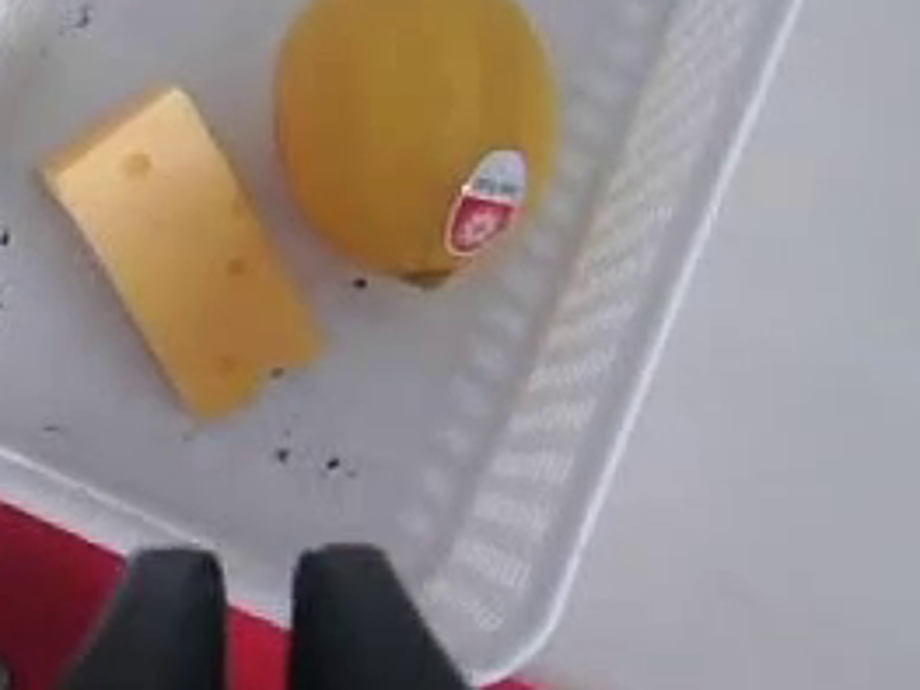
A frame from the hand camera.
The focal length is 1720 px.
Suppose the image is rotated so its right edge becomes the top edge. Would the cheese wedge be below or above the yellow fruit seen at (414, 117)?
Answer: below
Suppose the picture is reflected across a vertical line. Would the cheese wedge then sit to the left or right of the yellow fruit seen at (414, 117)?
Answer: right
